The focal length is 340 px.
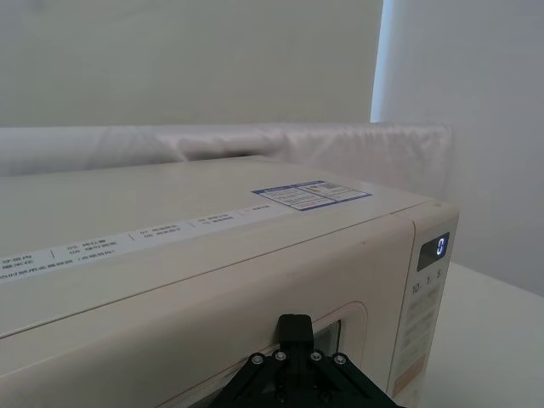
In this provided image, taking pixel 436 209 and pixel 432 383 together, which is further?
pixel 432 383

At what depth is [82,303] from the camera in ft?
0.476

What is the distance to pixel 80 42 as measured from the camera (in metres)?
0.417

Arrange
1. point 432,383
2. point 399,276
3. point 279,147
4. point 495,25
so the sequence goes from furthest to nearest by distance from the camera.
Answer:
point 495,25 → point 279,147 → point 432,383 → point 399,276

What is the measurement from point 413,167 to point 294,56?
0.392m

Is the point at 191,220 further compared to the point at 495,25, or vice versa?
the point at 495,25

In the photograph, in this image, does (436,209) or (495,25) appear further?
(495,25)

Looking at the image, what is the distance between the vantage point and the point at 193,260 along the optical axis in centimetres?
17.4

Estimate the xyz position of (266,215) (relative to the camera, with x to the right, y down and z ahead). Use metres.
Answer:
(-0.006, 0.008, 0.237)

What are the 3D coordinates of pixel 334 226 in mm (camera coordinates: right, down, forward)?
(39, 15, 223)

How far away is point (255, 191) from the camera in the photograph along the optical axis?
0.980 ft

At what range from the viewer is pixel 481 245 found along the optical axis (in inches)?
33.94

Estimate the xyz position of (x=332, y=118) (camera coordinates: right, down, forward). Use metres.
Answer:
(0.141, -0.209, 0.824)

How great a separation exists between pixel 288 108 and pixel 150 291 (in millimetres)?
602

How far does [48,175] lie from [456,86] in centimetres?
88.4

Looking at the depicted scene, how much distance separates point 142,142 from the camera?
394mm

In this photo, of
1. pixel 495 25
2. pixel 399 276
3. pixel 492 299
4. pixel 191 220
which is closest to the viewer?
pixel 191 220

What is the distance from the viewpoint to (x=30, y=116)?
40.2cm

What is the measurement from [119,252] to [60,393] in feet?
0.236

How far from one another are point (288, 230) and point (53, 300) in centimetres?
12.7

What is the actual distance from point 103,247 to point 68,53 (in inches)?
13.85

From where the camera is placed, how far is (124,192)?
0.281 metres

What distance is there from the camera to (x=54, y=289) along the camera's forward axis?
0.151 m
